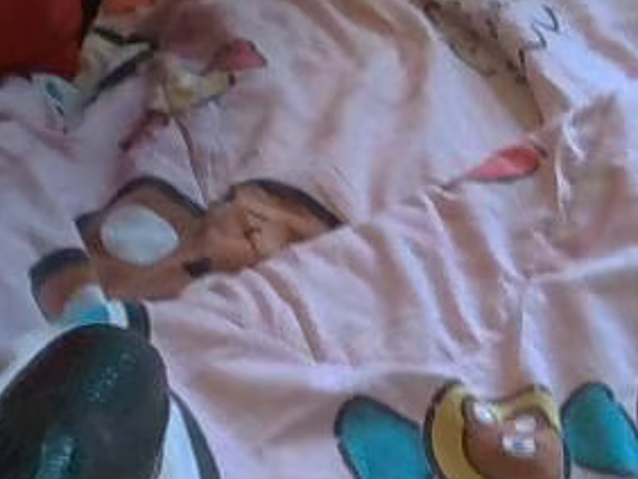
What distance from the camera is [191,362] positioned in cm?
38.1

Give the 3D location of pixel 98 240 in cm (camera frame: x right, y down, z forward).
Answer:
(-11.8, 0.2, 49.0)

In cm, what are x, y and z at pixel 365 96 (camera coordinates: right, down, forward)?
(2.9, -9.1, 59.8)

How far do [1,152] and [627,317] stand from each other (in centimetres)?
35.6

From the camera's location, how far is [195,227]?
50.9 centimetres

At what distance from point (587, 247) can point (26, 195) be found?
296mm

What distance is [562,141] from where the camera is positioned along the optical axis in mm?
513

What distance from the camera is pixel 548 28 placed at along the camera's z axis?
25.57 inches

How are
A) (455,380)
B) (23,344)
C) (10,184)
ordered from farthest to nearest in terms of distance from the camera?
(10,184), (455,380), (23,344)

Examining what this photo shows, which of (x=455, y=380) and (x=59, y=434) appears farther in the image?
(x=455, y=380)

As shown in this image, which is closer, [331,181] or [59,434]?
[59,434]

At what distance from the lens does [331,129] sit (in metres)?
0.562

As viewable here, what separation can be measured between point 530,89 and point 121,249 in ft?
0.941

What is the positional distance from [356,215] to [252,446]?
0.174 m

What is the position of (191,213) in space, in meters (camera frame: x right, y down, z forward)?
(-0.072, -0.014, 0.518)

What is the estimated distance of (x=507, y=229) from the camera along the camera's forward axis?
0.476 m

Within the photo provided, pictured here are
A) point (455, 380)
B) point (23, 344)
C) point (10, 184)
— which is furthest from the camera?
point (10, 184)

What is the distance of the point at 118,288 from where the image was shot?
450 millimetres

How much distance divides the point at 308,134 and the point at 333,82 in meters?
0.064

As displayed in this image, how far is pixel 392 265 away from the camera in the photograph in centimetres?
45.6

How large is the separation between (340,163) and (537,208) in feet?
0.386

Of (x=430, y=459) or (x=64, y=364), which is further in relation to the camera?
(x=430, y=459)

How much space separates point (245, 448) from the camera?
356 millimetres
